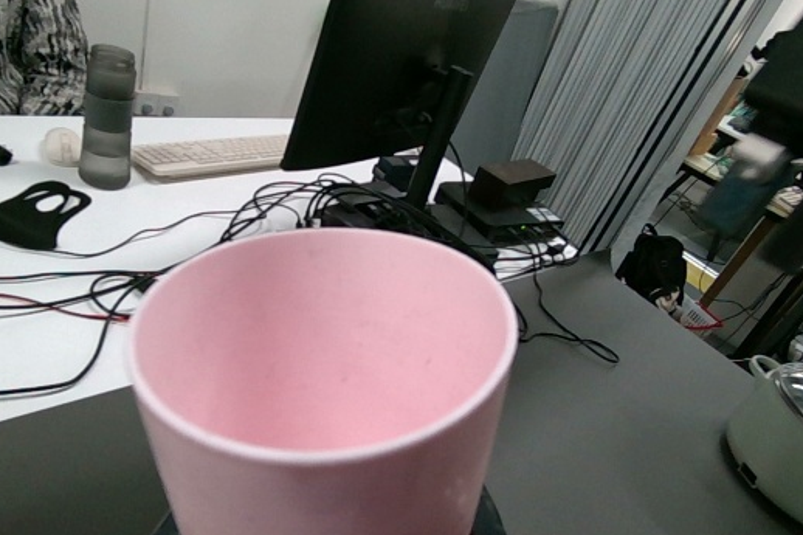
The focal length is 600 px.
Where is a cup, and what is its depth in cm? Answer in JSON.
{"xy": [318, 371], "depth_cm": 15.2}
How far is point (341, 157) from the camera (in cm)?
97.5
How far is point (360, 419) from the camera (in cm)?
15.8
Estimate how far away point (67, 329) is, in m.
0.71
